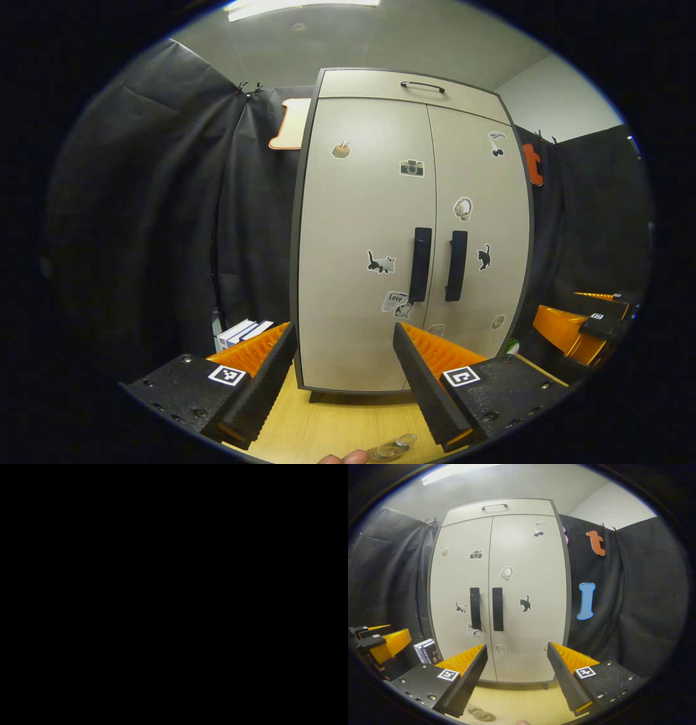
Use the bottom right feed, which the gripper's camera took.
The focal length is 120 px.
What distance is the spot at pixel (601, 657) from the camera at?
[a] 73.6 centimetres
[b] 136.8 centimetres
a
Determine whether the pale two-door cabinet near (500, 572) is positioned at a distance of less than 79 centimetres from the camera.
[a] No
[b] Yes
b
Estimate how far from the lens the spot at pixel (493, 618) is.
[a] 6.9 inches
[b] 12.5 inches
b
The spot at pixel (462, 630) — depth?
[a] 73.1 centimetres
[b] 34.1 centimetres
b
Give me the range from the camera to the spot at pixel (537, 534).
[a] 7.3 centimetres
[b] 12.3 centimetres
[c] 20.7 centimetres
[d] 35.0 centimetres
d
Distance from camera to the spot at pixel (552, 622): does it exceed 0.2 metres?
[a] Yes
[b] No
a
